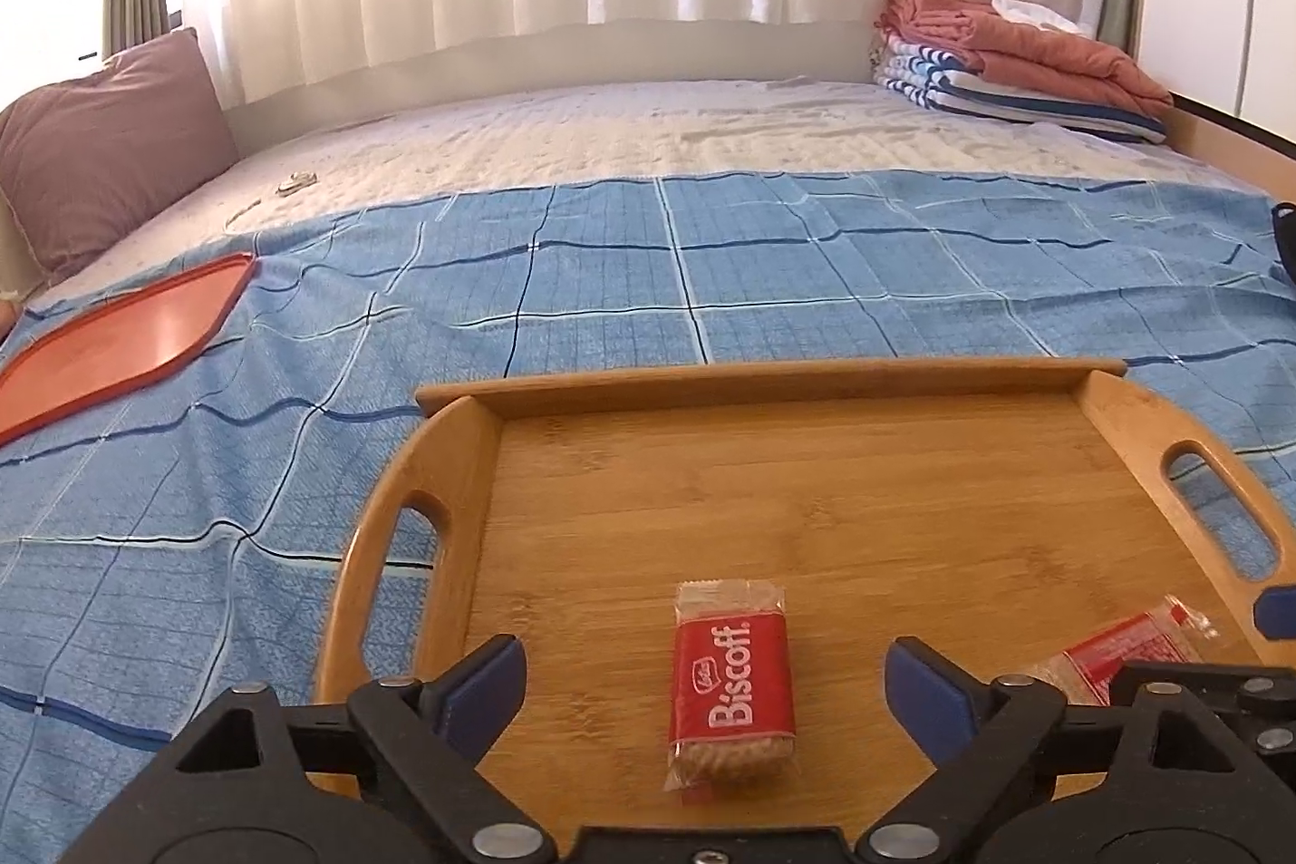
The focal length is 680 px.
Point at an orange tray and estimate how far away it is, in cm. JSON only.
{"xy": [142, 336], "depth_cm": 43.7}
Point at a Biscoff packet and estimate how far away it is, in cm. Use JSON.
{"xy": [731, 725], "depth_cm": 18.2}
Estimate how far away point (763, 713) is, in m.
0.184
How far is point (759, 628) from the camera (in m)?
0.207
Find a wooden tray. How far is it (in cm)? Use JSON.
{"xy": [983, 509], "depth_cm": 26.6}
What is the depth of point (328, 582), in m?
0.237
